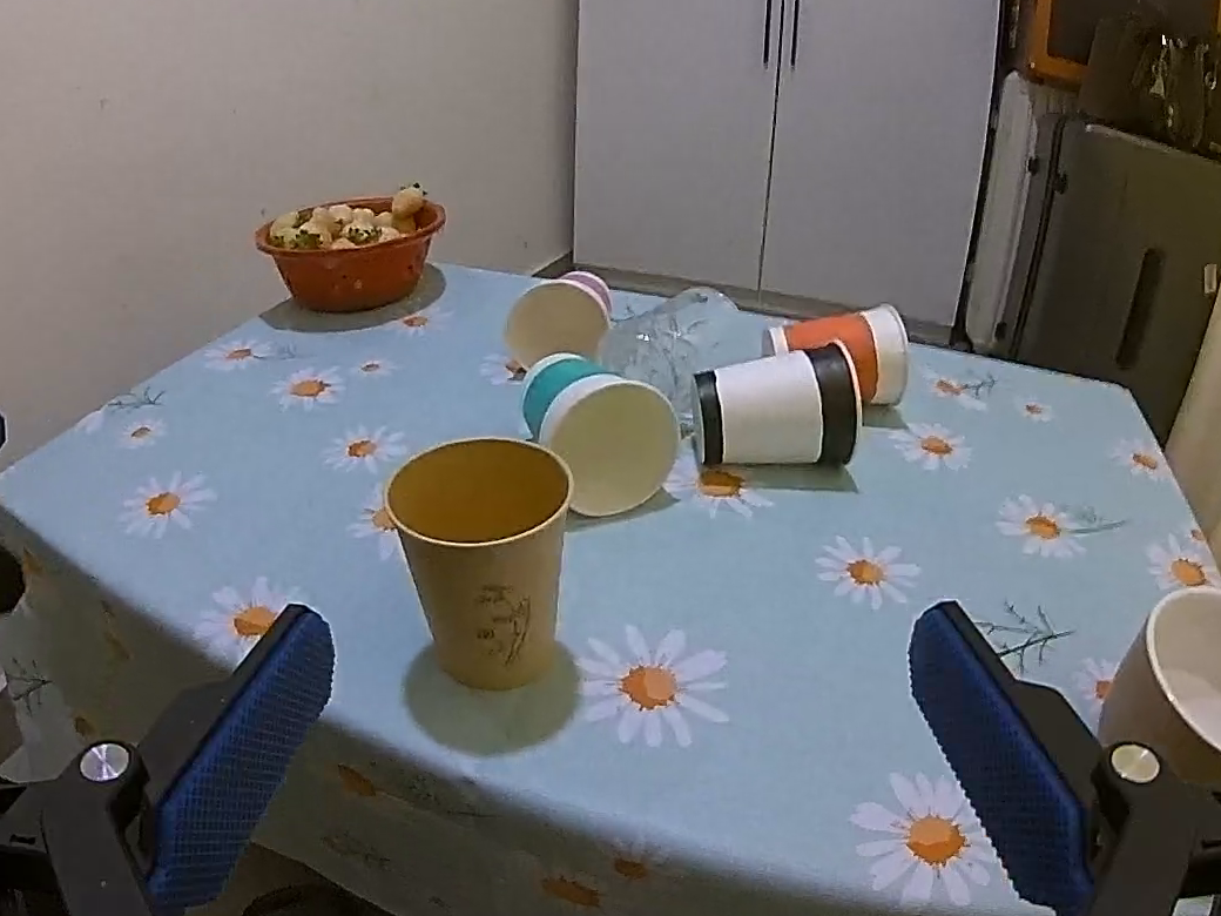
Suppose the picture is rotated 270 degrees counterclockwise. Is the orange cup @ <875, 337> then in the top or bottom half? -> Bottom
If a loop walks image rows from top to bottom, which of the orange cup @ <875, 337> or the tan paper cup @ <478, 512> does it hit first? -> The orange cup
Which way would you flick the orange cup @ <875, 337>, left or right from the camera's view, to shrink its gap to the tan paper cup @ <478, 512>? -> Left
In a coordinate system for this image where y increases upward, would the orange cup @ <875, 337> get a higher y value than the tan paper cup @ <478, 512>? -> Yes
